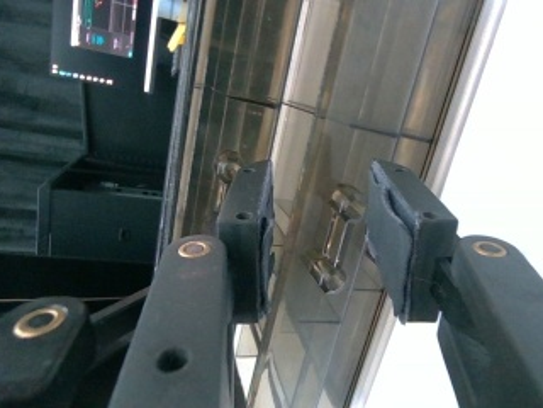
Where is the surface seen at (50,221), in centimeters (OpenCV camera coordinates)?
(-73.6, 5.9, 127.3)

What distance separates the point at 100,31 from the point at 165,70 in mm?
242

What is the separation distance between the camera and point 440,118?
14.6 centimetres

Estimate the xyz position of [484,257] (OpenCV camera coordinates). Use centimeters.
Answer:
(4.0, 1.0, 6.6)

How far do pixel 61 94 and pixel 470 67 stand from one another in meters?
1.801

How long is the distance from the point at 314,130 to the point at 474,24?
0.269 ft

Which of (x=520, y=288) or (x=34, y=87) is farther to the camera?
(x=34, y=87)

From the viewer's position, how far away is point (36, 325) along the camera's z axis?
60 millimetres

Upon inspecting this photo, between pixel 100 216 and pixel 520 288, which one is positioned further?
pixel 100 216

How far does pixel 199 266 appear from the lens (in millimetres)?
69

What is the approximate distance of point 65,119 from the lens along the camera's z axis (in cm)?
164.2

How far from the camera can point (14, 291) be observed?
1.111 m

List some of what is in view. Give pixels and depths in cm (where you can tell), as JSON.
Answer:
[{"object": "small clear handle", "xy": [331, 237]}, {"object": "smoky drawer box", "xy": [343, 109], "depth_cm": 11.7}]

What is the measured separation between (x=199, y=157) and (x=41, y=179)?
6.161ft

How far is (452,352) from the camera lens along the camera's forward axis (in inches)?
2.57

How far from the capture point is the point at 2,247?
1.768 meters

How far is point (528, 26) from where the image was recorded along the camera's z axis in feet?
0.389

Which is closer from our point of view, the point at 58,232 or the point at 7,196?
the point at 58,232
